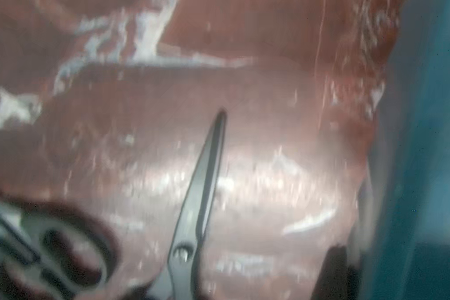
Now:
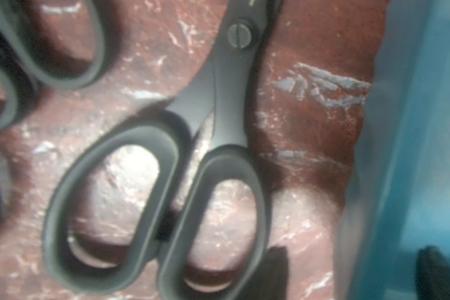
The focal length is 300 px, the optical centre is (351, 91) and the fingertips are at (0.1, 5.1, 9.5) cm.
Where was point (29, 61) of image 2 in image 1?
[68, 281]
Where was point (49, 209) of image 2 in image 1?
out of view
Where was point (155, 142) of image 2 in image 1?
out of view
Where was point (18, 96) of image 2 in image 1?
out of view
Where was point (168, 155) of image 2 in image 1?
out of view
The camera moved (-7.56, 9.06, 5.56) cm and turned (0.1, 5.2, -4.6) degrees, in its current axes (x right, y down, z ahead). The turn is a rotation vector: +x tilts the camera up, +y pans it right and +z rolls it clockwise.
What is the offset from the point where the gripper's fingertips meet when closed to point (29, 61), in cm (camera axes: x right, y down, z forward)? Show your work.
In image 1: (68, 281)
Lens distortion: small, but non-square pixels can throw off triangulation
Depth by eye ≈ 8.8 cm
Right of the camera = (x − centre x) × depth / focal length = (29 − 351) × 8.8 / 300 = -9.4 cm
Down from the camera = (y − centre y) × depth / focal length = (61 − 91) × 8.8 / 300 = -0.9 cm
From the fingertips = (right, down, depth) − fingertips = (-9.4, -0.9, 8.8) − (0.1, 5.1, 9.5) = (-9.5, -6.0, -0.7) cm
Between the fingers? no
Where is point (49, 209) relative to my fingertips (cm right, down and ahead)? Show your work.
In image 1: out of view, so can't triangulate
Depth by eye ≈ 9.9 cm
Right of the camera ≈ -10.0 cm
Down from the camera ≈ 3.6 cm
From the fingertips = (right, down, depth) − fingertips = (-10.0, 3.6, 9.9) − (0.1, 5.1, 9.5) = (-10.1, -1.5, 0.4) cm
Between the fingers? no
